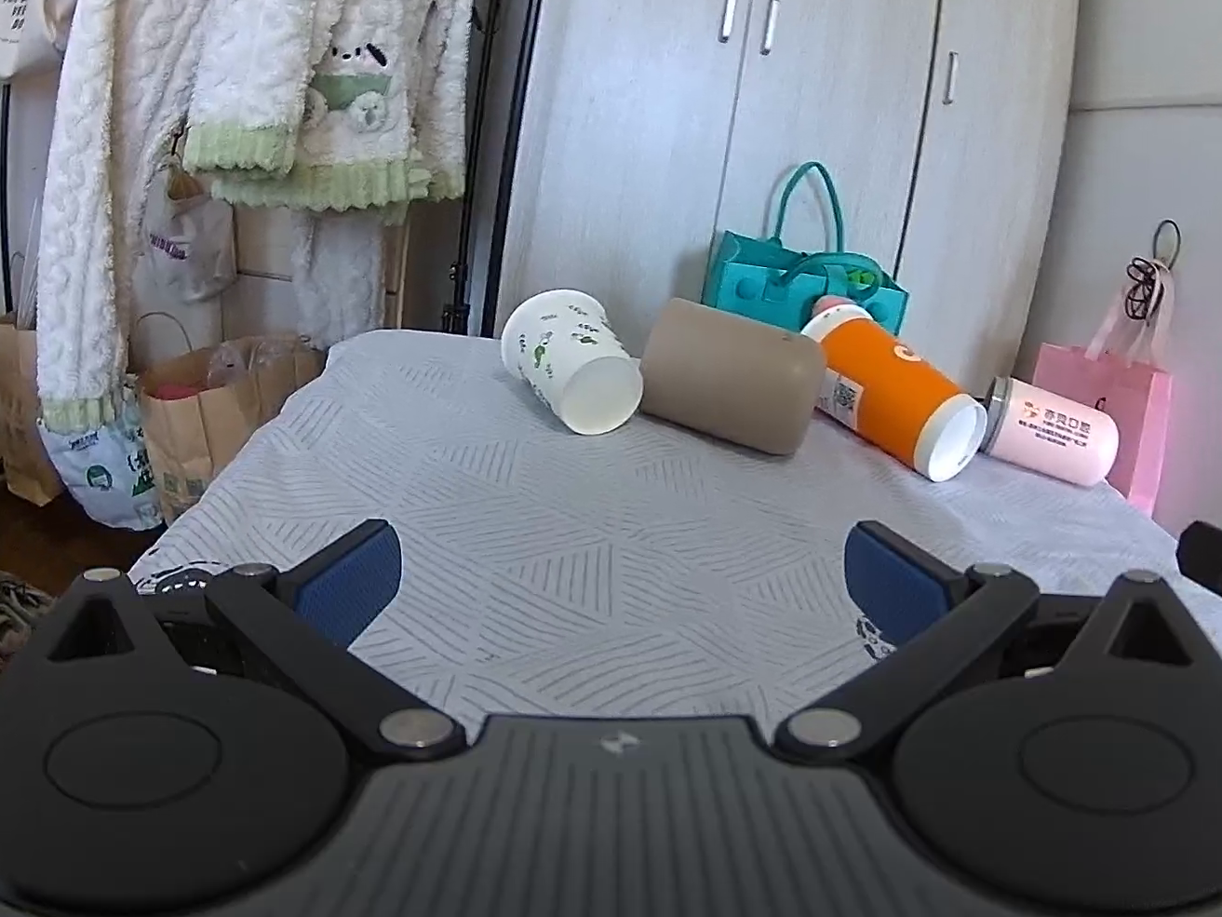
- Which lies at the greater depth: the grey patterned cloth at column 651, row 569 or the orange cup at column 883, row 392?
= orange cup
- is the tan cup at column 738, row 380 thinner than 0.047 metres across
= no
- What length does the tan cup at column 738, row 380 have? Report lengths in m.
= 0.104
